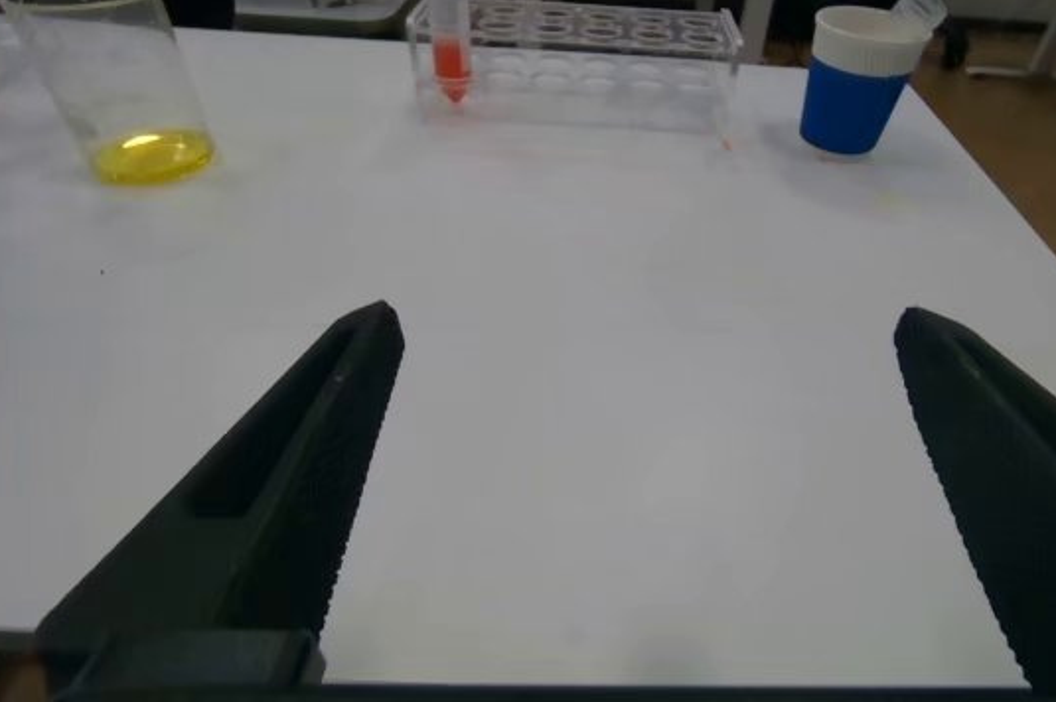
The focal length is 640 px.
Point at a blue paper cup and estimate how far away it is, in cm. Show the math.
Position in the image: (867, 44)
Edge pixels: (811, 63), (897, 98)
Apparent span = √((897 - 811)² + (98 - 63)²) = 93 px
Physical span ≈ 6.5 cm
Distance = focal length · physical span / apparent span = 640 · 6.5 / 93 = 44.7 cm
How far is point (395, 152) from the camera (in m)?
0.464
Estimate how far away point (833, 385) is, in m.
0.322
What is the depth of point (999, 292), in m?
0.387
